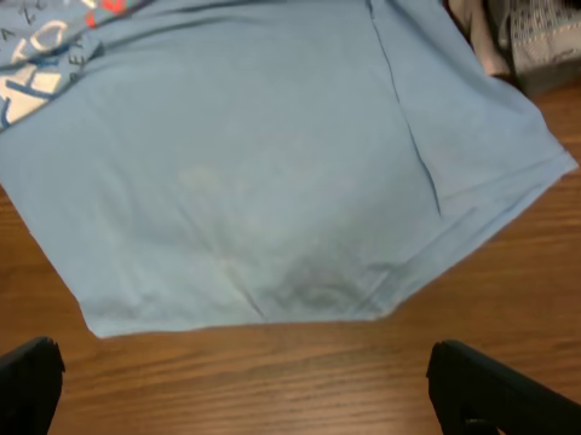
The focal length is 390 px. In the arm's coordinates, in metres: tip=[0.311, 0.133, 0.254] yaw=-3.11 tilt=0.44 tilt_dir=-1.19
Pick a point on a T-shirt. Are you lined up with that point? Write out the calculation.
T-shirt: at (270, 155)
Where the gripper would land: (292, 250)
Gap right in the picture ~ -0.020 m
Gap up in the picture ~ 0.087 m
Picture right, in the arm's axes = (cos(yaw), sin(yaw)) = (cos(-3.11), sin(-3.11)) = (-1.000, -0.032)
Picture up, in the arm's axes = (-sin(yaw), cos(yaw)) = (0.032, -1.000)
Move = gap right * picture right + gap up * picture up = -0.020 * (-1.000, -0.032) + 0.087 * (0.032, -1.000) = (0.023, -0.086) m
Target = tip + move = (0.311, 0.133) + (0.023, -0.086) = (0.334, 0.047) m
Length of the move = sqrt(0.023**2 + (-0.086)**2) = 0.089 m
Lined up (within 0.02 m)? 0.089 >= 0.02, so no
